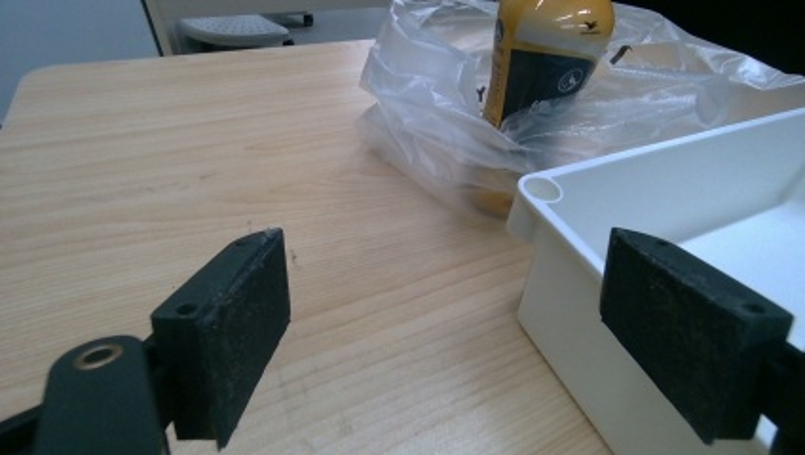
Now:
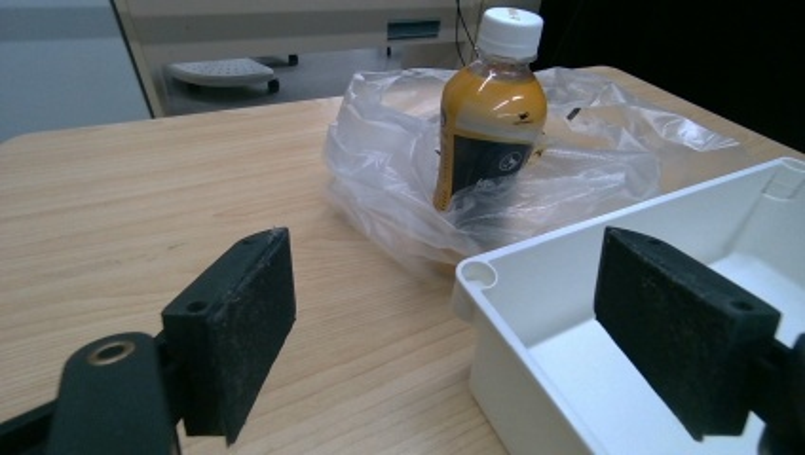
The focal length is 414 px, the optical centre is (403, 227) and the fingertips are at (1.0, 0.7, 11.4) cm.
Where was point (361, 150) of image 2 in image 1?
[406, 73]
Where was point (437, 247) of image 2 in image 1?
[491, 167]
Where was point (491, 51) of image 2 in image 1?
out of view
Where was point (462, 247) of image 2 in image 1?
[519, 166]
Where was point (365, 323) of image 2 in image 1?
[406, 254]
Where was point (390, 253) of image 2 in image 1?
[431, 186]
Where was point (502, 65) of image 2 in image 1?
out of view
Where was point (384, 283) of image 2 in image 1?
[424, 217]
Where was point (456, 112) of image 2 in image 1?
[515, 24]
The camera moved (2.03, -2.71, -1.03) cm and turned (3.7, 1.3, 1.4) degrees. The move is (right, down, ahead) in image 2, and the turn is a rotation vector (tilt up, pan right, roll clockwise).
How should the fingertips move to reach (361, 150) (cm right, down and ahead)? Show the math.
Same point in image 1: (406, 73)
Lens distortion: small
Corrected for the turn = (406, 73) rotated by (-3.7, -1.3, -1.4) degrees = (393, 103)
Shift in y = 103 - 150 = -47 px
Pixels from centre = 103 - 227 = -124 px
Depth = (focal length · move down - pixels from centre · move ahead) / shift = (414 · (-2.71) - (-124) · (-1.03)) / (-47) = (-1121.94 - 127.72) / (-47) = -1249.66 / (-47) = 26.6 cm
Right of the camera = (x - centre x) · depth / focal length = (361 - 403) · 26.6 / 414 = -2.7 cm
Down from the camera = (y - centre y) · depth / focal length = (150 - 227) · 26.6 / 414 = -4.9 cm
From the fingertips = (right, down, depth) - fingertips = (-2.7, -4.9, 26.6) - (1.0, 0.7, 11.4) = (-3.7, -5.6, 15.2) cm
Between the fingers? no
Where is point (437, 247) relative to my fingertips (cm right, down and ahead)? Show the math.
Same point in image 1: (491, 167)
Lens distortion: small
Corrected for the turn = (491, 167) rotated by (-3.7, -1.3, -1.4) degrees = (479, 192)
Shift in y = 192 - 247 = -55 px
Pixels from centre = 192 - 227 = -35 px
Depth = (focal length · move down - pixels from centre · move ahead) / shift = (414 · (-2.71) - (-35) · (-1.03)) / (-55) = (-1121.94 - 36.05) / (-55) = -1157.99 / (-55) = 21.1 cm
Right of the camera = (x - centre x) · depth / focal length = (437 - 403) · 21.1 / 414 = 1.7 cm
Down from the camera = (y - centre y) · depth / focal length = (247 - 227) · 21.1 / 414 = 1.0 cm
From the fingertips = (right, down, depth) - fingertips = (1.7, 1.0, 21.1) - (1.0, 0.7, 11.4) = (0.7, 0.3, 9.7) cm
Between the fingers? no
